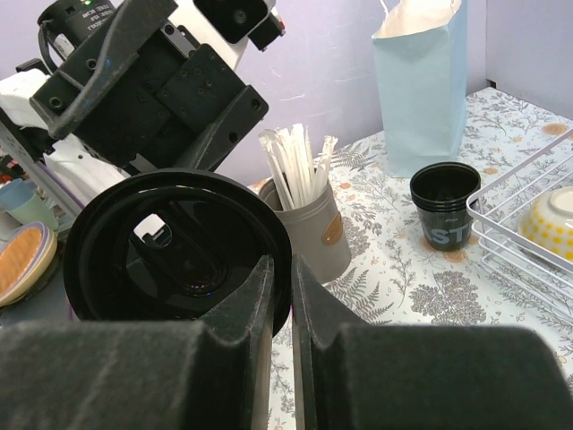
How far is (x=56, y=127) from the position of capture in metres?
0.150

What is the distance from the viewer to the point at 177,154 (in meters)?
0.240

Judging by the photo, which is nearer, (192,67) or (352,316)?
(352,316)

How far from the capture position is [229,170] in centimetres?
86.9

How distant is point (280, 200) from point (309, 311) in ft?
1.512

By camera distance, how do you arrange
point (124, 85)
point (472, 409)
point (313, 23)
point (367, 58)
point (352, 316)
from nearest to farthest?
point (472, 409), point (352, 316), point (124, 85), point (313, 23), point (367, 58)

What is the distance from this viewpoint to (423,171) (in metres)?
0.507

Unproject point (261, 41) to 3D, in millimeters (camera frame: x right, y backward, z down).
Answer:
(-18, -254, -129)

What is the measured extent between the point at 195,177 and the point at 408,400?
0.115 meters

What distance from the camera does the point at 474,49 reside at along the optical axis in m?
0.821

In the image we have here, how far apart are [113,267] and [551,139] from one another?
755mm

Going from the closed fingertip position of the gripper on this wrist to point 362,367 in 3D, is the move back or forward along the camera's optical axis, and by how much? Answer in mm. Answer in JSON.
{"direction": "back", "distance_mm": 114}

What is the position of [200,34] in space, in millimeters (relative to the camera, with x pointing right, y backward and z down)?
(-59, -241, -127)

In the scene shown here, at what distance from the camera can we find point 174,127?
0.234 metres

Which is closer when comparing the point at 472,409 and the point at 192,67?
the point at 472,409

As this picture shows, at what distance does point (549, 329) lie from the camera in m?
0.401

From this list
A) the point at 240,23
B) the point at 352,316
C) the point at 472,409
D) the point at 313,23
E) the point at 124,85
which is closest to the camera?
the point at 472,409

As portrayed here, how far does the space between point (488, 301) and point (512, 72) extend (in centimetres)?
59.2

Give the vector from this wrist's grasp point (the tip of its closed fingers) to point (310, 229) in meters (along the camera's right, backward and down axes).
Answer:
(0.034, -0.339, -0.004)

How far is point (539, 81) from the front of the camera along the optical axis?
2.338 ft

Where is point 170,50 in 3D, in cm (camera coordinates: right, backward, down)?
(-7.4, -22.2, -10.7)

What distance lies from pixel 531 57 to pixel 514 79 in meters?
0.068

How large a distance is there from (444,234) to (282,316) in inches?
16.37

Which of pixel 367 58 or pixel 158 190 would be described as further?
pixel 367 58

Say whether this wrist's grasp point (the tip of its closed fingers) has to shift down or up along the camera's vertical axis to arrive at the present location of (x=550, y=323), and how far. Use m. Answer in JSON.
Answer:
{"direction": "down", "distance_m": 0.103}

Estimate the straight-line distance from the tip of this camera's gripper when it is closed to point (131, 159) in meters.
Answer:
0.135

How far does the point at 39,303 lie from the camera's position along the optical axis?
73.8cm
